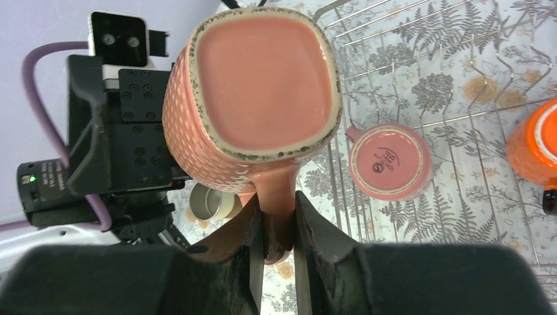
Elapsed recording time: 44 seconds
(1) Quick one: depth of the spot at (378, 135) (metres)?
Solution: 0.316 meters.
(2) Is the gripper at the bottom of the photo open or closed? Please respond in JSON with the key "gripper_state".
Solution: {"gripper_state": "closed"}
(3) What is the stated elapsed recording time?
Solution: 44 seconds
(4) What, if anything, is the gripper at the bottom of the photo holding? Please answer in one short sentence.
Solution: The gripper is holding a pink object by its handle.
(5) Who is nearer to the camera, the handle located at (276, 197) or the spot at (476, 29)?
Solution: The handle located at (276, 197).
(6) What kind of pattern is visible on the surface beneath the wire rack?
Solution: A floral and leafy pattern
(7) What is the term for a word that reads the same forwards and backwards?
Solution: A palindrome
